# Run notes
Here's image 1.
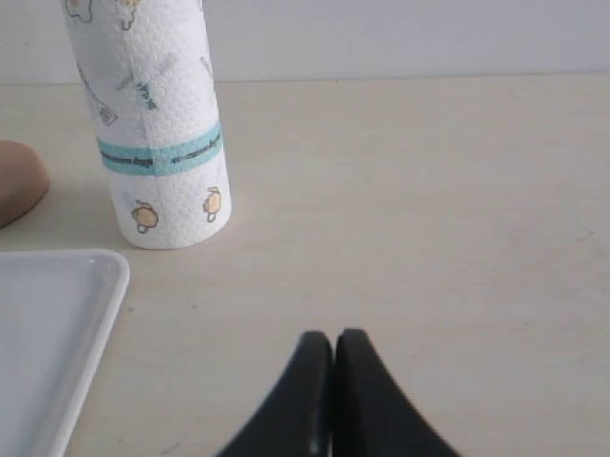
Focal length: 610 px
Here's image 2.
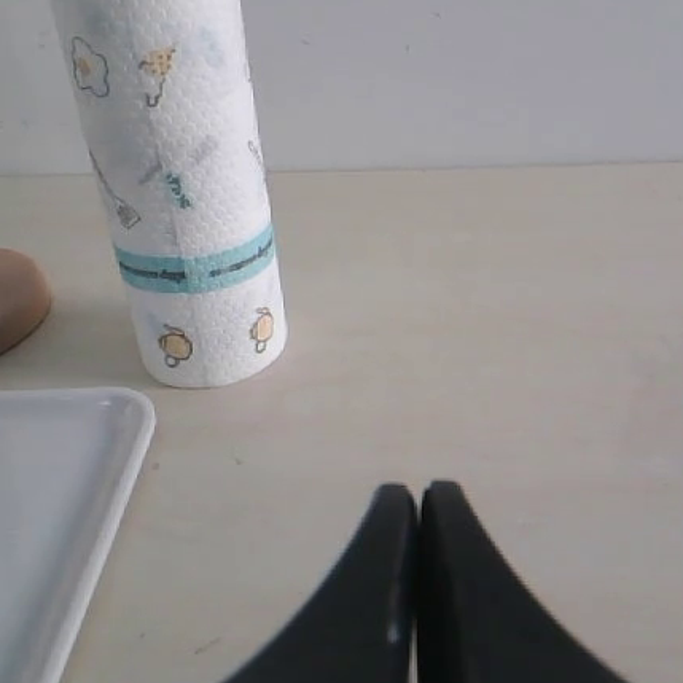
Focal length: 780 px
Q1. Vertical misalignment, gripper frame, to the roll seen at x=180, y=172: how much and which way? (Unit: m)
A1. Roughly 0.014m up.

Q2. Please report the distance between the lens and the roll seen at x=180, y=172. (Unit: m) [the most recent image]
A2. Maybe 0.362m.

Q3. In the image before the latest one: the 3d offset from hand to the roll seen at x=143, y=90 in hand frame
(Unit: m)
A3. Move 0.112m to the left, 0.014m up and 0.264m forward.

